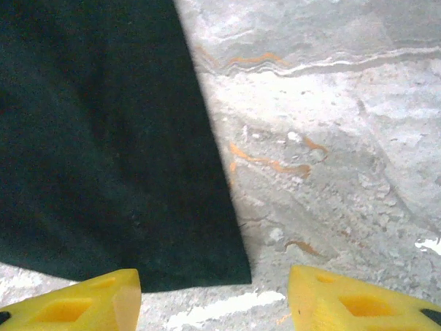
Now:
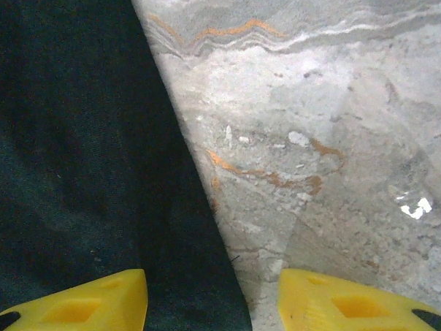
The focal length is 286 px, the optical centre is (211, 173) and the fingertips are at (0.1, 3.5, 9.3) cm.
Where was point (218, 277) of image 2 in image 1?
[228, 239]
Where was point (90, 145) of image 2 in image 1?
[143, 134]
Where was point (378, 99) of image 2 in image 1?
[352, 111]
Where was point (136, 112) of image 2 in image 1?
[179, 111]
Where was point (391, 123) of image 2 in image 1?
[361, 129]
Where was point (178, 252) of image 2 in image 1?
[200, 218]
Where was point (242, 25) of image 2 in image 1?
[259, 56]
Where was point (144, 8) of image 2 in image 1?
[192, 41]
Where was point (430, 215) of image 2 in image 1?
[388, 197]
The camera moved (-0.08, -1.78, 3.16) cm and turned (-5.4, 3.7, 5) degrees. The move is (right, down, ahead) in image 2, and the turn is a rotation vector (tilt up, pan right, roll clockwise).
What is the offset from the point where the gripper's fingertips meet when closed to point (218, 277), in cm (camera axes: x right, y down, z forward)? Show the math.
In image 1: (228, 239)
Lens distortion: small
Corrected for the turn = (228, 239) rotated by (5.4, -3.7, -5) degrees = (214, 210)
Disparity in y = 210 − 277 = -67 px
Pixels from centre = 210 − 173 = 37 px
Depth = (focal length × move down − pixels from centre × move ahead) ÷ disparity = (286 × (-1.78) − 37 × 3.16) ÷ (-67) = (-509.08 − 116.92) ÷ (-67) = -626 ÷ (-67) = 9.3 cm
Right of the camera = (x − centre x) × depth ÷ focal length = (218 − 211) × 9.3 ÷ 286 = 0.2 cm
Down from the camera = (y − centre y) × depth ÷ focal length = (277 − 173) × 9.3 ÷ 286 = 3.4 cm
From the fingertips = (right, down, depth) − fingertips = (0.2, 3.4, 9.3) − (0.1, 3.5, 9.3) = (0.1, -0.1, 0.0) cm
Between the fingers? yes
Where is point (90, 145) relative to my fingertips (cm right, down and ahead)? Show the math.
In image 1: (143, 134)
Lens distortion: small
Corrected for the turn = (143, 134) rotated by (5.4, -3.7, -5) degrees = (117, 112)
Disparity in y = 112 − 145 = -33 px
Pixels from centre = 112 − 173 = -61 px
Depth = (focal length × move down − pixels from centre × move ahead) ÷ disparity = (286 × (-1.78) − (-61) × 3.16) ÷ (-33) = (-509.08 − (-192.76)) ÷ (-33) = -316.32 ÷ (-33) = 9.6 cm
Right of the camera = (x − centre x) × depth ÷ focal length = (90 − 211) × 9.6 ÷ 286 = -4.1 cm
Down from the camera = (y − centre y) × depth ÷ focal length = (145 − 173) × 9.6 ÷ 286 = -0.9 cm
From the fingertips = (right, down, depth) − fingertips = (-4.1, -0.9, 9.6) − (0.1, 3.5, 9.3) = (-4.2, -4.4, 0.3) cm
Between the fingers? no
